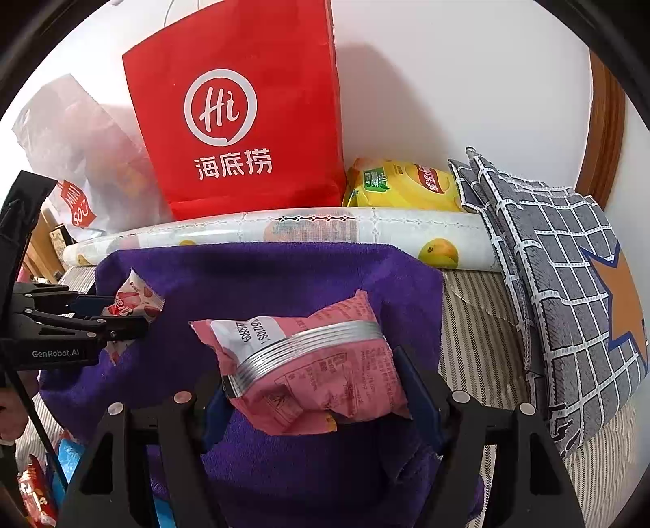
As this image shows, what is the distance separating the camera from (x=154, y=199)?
0.289 metres

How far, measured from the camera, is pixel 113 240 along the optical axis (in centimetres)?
24.6

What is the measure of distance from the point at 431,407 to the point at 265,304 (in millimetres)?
162

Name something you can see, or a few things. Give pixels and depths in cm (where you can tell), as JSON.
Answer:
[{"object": "gummy packet", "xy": [133, 300], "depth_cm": 17.0}, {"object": "rolled fruit-print sheet", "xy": [325, 232], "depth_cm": 21.4}, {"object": "grey checked cushion", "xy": [569, 276]}, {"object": "pink snack packet", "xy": [320, 365], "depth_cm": 8.1}, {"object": "red paper bag", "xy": [243, 122], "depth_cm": 19.3}, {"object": "translucent plastic bag", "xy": [73, 154]}]

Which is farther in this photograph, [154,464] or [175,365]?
[175,365]

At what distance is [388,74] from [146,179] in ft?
1.179

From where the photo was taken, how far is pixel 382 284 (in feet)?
0.613

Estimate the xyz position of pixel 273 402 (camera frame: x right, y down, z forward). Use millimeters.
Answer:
(-16, 40, 76)

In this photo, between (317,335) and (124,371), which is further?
(124,371)

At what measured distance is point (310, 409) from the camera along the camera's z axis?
77 mm

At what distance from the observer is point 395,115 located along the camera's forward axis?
27.2cm

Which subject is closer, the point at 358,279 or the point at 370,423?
the point at 370,423

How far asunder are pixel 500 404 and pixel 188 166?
375 mm

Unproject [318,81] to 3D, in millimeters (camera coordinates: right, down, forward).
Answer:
(-2, -166, 158)

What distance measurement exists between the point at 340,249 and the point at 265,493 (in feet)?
0.619

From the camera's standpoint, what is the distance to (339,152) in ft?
0.725

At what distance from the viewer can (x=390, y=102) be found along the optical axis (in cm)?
25.9

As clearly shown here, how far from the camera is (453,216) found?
0.214 m
